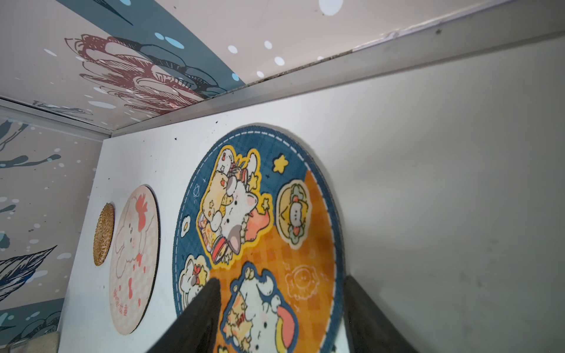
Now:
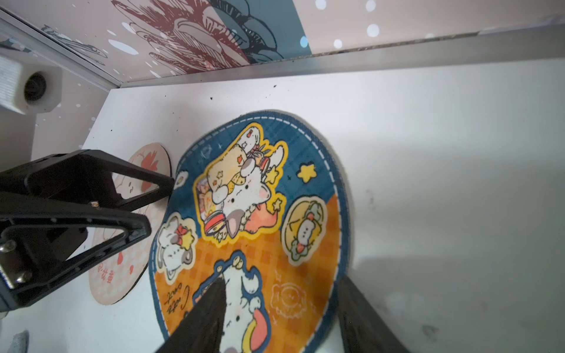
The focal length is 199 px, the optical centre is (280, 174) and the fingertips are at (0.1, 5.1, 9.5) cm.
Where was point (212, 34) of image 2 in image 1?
[165, 83]
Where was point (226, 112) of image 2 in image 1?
[200, 149]
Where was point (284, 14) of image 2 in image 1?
[211, 60]
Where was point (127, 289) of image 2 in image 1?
[139, 319]
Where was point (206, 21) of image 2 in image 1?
[156, 75]
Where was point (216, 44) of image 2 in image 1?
[172, 89]
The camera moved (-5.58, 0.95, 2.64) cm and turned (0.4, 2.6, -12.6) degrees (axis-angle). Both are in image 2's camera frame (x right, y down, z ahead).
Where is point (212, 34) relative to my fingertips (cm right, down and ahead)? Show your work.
In image 1: (165, 83)
Lens distortion: small
With the camera's turn undone = (165, 83) rotated by (-0.4, -2.6, 12.6) degrees = (176, 58)
Disparity in x = 176 − 212 = -36 px
Pixels from centre = 176 − 280 = -104 px
Depth = (focal length × move right − pixels from centre × move ahead) / disparity = (199 × (-5.58) − (-104) × 2.64) / (-36) = (-1110.42 − (-274.56)) / (-36) = -835.86 / (-36) = 23.2 cm
Right of the camera ≈ -8.0 cm
Down from the camera ≈ -15.3 cm
Offset = (right, down, depth) − fingertips = (-8.0, -15.3, 23.2) − (0.1, 5.1, 9.5) = (-8.1, -20.4, 13.7) cm
Would closing now pinch that exact spot? no
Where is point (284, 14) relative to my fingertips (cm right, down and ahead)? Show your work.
In image 1: (211, 60)
Lens distortion: small
With the camera's turn undone = (211, 60) rotated by (-0.4, -2.6, 12.6) degrees = (228, 47)
Disparity in x = 228 − 284 = -56 px
Pixels from centre = 228 − 280 = -52 px
Depth = (focal length × move right − pixels from centre × move ahead) / disparity = (199 × (-5.58) − (-52) × 2.64) / (-56) = (-1110.42 − (-137.28)) / (-56) = -973.14 / (-56) = 17.4 cm
Right of the camera ≈ 0.3 cm
Down from the camera ≈ -13.1 cm
Offset = (right, down, depth) − fingertips = (0.3, -13.1, 17.4) − (0.1, 5.1, 9.5) = (0.2, -18.2, 7.9) cm
Would closing now pinch that exact spot? no
